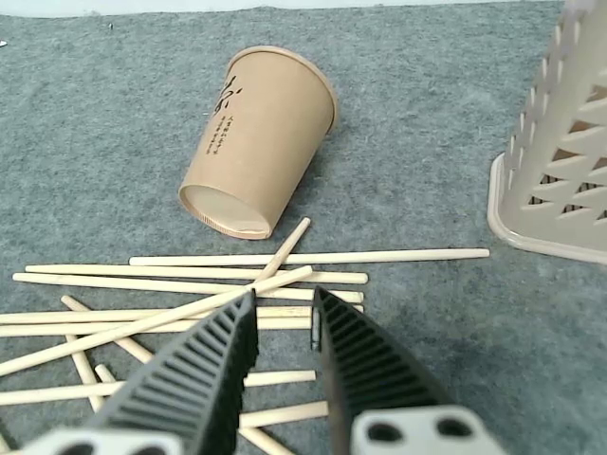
Input: Point to any chopsticks, then give the depth in centimeters. Not visible? Then just say unknown.
Output: [303, 257], 22.0cm
Input: how far is it the surface at [365, 170] to the surface at [221, 259]
Tell me briefly.
Output: My estimate is 9.9cm.
Input: The surface at [497, 196] is how far from the camera? Tell me briefly.
Output: 22.5cm, roughly.
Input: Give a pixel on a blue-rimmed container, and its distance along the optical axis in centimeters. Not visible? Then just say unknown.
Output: unknown
